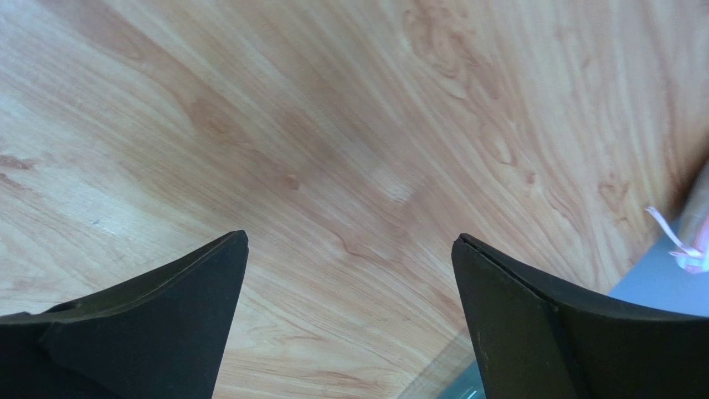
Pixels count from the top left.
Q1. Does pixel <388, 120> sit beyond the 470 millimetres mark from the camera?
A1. No

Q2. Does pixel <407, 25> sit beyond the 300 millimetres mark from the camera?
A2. No

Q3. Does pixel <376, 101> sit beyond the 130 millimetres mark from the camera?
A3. Yes

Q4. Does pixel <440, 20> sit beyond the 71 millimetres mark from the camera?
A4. Yes

